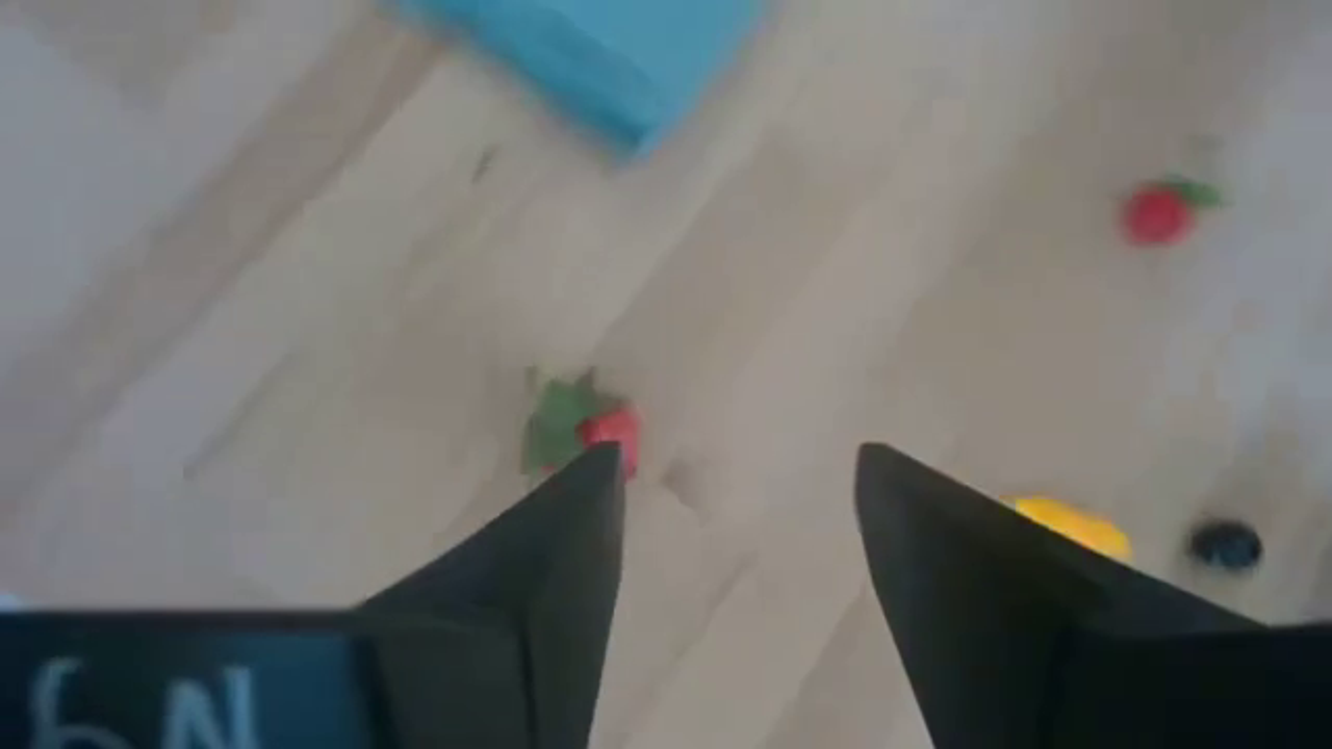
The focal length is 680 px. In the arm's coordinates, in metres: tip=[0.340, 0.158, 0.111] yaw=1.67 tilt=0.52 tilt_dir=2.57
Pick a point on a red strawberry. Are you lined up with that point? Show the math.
Red strawberry: pixel (585, 425)
Going straight down, the gripper lands at: (571, 446)
Error right in the picture ≈ 0.004 m
Error up in the picture ≈ 0.007 m
Picture right, in the arm's axes = (cos(yaw), sin(yaw)) = (cos(1.67), sin(1.67)) = (-0.099, 0.995)
Picture up, in the arm's axes = (-sin(yaw), cos(yaw)) = (-0.995, -0.099)
Move = error right × picture right + error up × picture up = 0.004 × (-0.099, 0.995) + 0.007 × (-0.995, -0.099) = (-0.007, 0.003) m
New position = tip + move = (0.340, 0.158) + (-0.007, 0.003) = (0.333, 0.161) m
Length of the move = √((-0.007)² + 0.003²) = 0.008 m
Lined up (within 0.02 m)? 0.008 < 0.02, so yes
